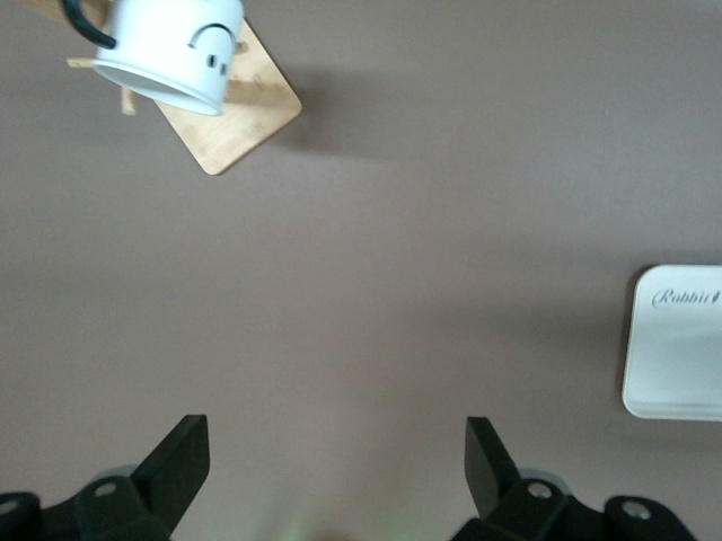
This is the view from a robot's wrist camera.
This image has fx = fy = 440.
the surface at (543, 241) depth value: 586 millimetres.
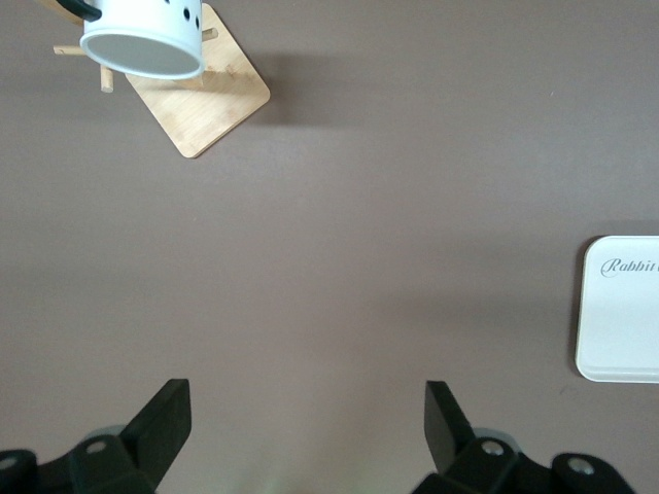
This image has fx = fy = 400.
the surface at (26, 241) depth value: 629 millimetres.
